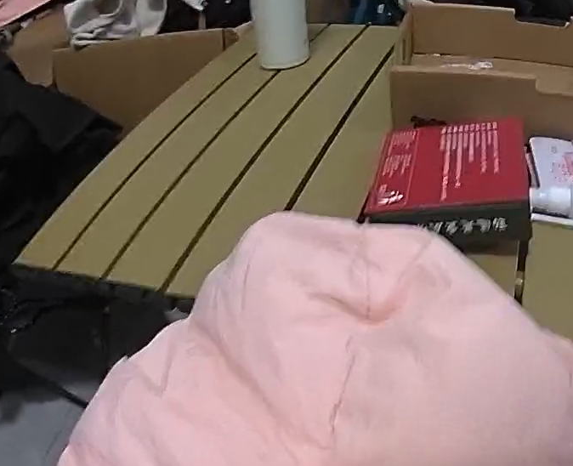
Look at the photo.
<question>Which has the lower depth value, the spot at pixel (449, 88) or the spot at pixel (167, 171)?</question>
<answer>The spot at pixel (449, 88) sits closer.</answer>
<question>Please give distance of the spot at pixel (449, 88) from the spot at pixel (302, 226). Answer in inches.</question>
<answer>Best guess: 8.8 inches.</answer>
<question>What's the front-to-back distance from the spot at pixel (509, 335) to the spot at pixel (530, 298), relative to the camera (inches)?</question>
<answer>Around 4.1 inches deeper.</answer>
